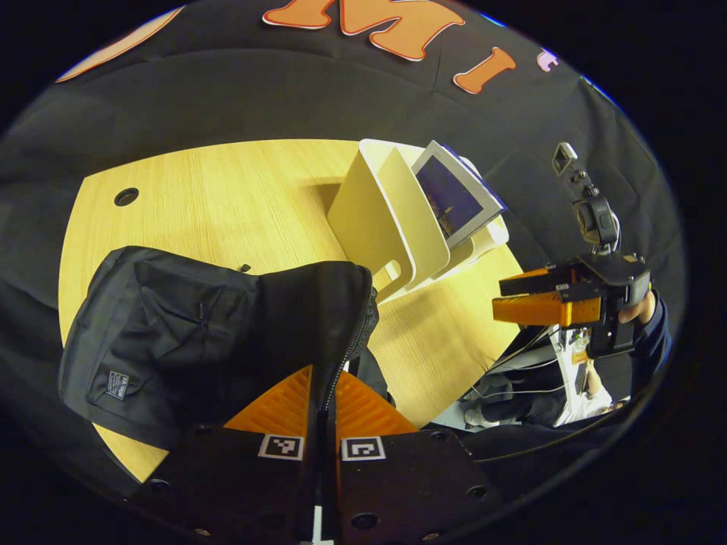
farther target (the spot at x=466, y=283, the black schoolbag @ x=163, y=341): the spot at x=466, y=283
distance camera to the bookshelf @ x=386, y=227: 32.3 centimeters
lens-to-spot at x=450, y=328 distance: 47.6 centimeters
range offset the spot at x=400, y=236 behind the spot at x=429, y=433: 23.9 centimeters
camera-to-spot at x=488, y=235 distance: 46.2 centimeters
estimated depth of the spot at x=196, y=275: 25.0 centimeters
sensor-to-spot at x=332, y=406 distance: 9.0 centimeters
